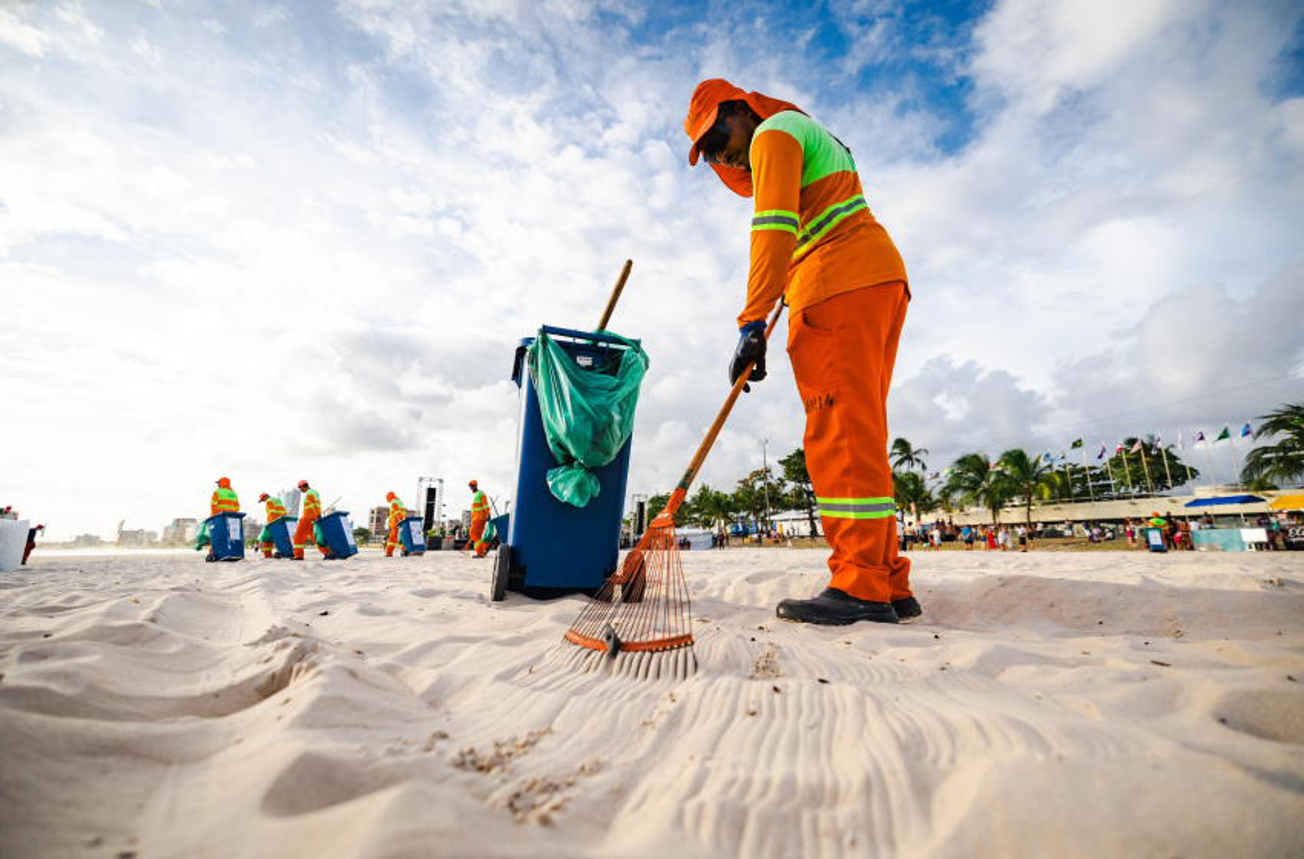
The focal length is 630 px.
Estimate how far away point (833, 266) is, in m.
1.94
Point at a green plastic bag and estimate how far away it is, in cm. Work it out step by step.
Position in the image: (585, 411)
Opposite edges: (576, 505), (603, 332)
Apparent size = sqrt((603 - 576)^2 + (505 - 332)^2) = 175 px
Physical size: about 67.2 cm
Depth = focal length * physical size / apparent size = 630 * 67.2 / 175 = 241.9 cm
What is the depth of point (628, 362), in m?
2.54
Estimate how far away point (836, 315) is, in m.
1.90
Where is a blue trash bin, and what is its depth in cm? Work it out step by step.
Position in the image: (549, 522)
Opposite edges: (553, 595), (568, 332)
Apparent size = sqrt((568 - 553)^2 + (595 - 332)^2) = 263 px
Physical size: about 103.3 cm
Depth = focal length * physical size / apparent size = 630 * 103.3 / 263 = 247.4 cm
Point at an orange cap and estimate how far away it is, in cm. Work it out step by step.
Position in the image: (707, 111)
Opposite edges: (689, 164), (723, 78)
Apparent size = sqrt((723 - 689)^2 + (164 - 78)^2) = 92 px
Physical size: about 32.3 cm
Depth = focal length * physical size / apparent size = 630 * 32.3 / 92 = 221.2 cm
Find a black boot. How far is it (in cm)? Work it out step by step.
Position in the image: (835, 609)
Opposite edges: (777, 609), (895, 612)
Apparent size = sqrt((895 - 777)^2 + (612 - 609)^2) = 118 px
Physical size: about 33.4 cm
Depth = focal length * physical size / apparent size = 630 * 33.4 / 118 = 178.3 cm
